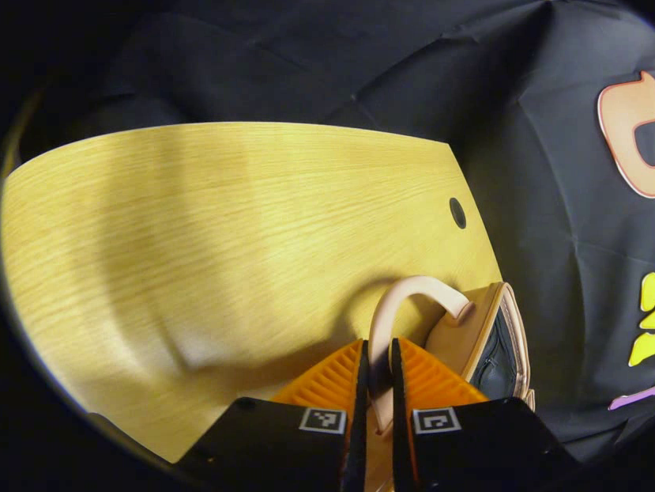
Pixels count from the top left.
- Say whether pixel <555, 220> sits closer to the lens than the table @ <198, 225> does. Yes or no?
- No
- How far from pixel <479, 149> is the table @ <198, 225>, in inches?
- Somewhere around 19.3 inches.
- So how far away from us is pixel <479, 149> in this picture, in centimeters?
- That's 38.5 centimeters.
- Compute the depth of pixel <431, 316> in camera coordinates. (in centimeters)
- 20.3 centimeters from the camera.
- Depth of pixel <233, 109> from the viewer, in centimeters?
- That's 47.1 centimeters.
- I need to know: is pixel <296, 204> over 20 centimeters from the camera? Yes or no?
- No
